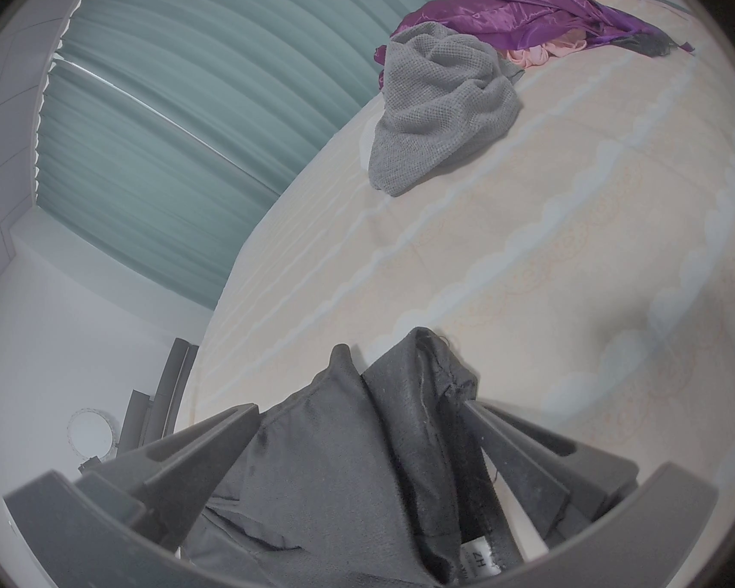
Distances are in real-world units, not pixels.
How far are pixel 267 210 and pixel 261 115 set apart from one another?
64.4 cm

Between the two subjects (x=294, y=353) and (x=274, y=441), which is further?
(x=294, y=353)

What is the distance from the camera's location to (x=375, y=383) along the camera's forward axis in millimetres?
119

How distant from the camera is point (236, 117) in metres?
0.993

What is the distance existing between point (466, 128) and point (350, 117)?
4.385 ft

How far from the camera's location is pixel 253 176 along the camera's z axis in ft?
4.208

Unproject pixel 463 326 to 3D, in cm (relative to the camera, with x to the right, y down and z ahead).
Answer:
(5.2, 1.7, 11.6)

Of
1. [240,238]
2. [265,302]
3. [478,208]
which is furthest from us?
[240,238]

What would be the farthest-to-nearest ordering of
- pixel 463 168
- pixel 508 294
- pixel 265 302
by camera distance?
pixel 265 302 > pixel 463 168 > pixel 508 294

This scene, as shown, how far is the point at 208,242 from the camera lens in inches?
63.53

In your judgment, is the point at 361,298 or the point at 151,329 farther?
the point at 151,329

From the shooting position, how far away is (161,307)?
6.095ft

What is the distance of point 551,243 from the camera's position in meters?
0.098

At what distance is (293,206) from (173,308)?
2413 millimetres

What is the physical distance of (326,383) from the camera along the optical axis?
0.143m

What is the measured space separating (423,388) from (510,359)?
4.3cm

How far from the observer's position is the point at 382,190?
0.237m

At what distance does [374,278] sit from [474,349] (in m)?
0.105

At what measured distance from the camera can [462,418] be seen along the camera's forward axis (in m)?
0.089

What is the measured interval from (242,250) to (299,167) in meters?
0.649

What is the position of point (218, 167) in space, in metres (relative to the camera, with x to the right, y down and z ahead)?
(-0.999, -0.862, 1.192)

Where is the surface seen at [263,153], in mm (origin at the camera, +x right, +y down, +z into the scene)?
(-652, -894, 1185)

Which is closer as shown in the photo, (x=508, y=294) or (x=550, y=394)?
(x=550, y=394)
